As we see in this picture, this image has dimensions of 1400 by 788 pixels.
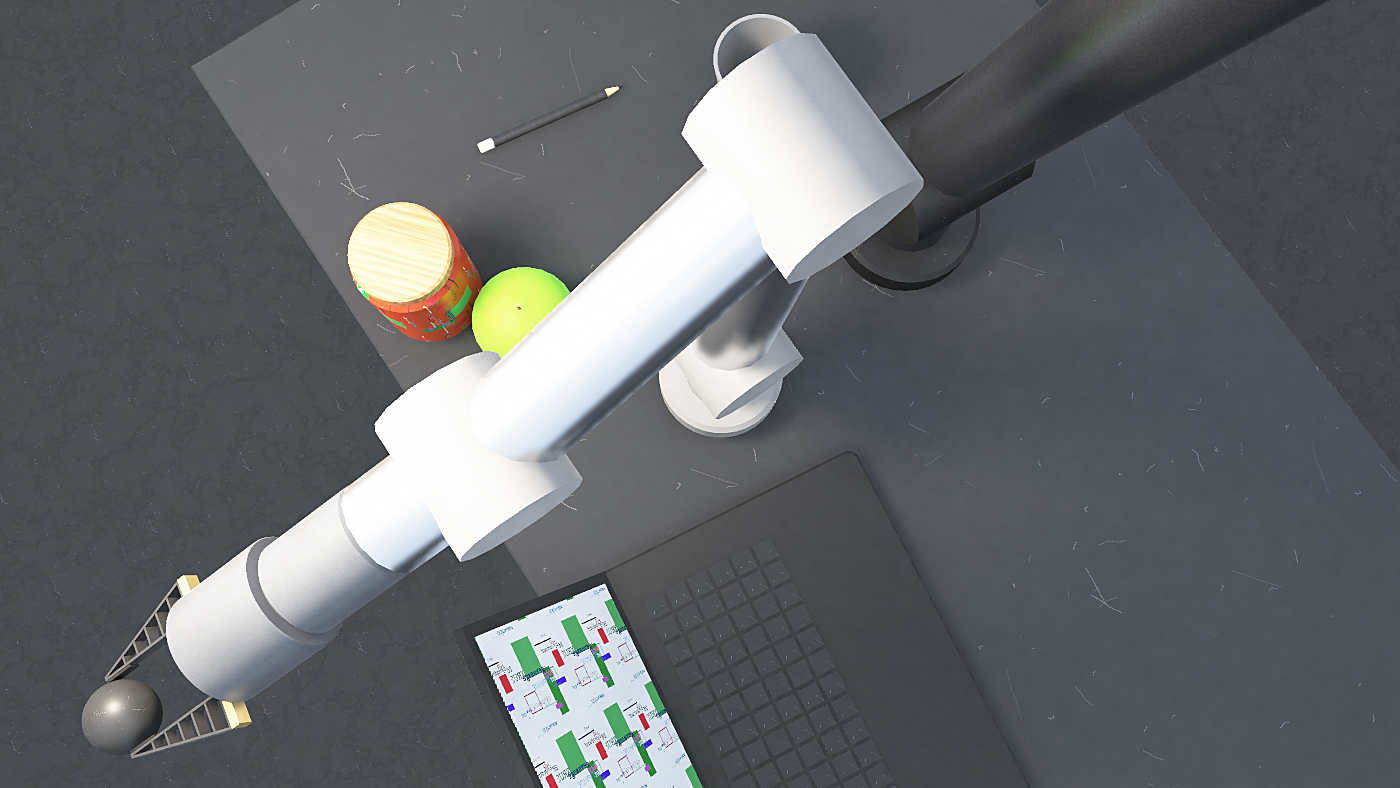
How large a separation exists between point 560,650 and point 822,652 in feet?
0.709

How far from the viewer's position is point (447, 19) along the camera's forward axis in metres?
1.067

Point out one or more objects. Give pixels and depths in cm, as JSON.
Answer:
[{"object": "jar", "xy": [414, 271], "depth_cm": 89.7}]

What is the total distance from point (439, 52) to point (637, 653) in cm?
52.5

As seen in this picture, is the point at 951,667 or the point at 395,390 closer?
the point at 951,667

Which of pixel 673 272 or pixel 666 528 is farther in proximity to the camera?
pixel 666 528

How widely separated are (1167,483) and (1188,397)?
73 millimetres

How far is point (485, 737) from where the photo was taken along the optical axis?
184.1 cm

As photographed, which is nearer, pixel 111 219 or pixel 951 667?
pixel 951 667

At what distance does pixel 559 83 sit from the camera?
1059 mm

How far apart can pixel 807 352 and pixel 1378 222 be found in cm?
139.8

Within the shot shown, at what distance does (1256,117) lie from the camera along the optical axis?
201.5 centimetres

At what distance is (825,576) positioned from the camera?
98.4 centimetres

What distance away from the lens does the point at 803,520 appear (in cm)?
99.0

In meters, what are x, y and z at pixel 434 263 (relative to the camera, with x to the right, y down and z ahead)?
(-0.189, -0.093, 0.898)

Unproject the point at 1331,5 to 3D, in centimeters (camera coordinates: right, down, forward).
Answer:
(102.6, -63.1, 204.8)

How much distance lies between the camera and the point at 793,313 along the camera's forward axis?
3.378 ft

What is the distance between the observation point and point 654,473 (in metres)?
1.007
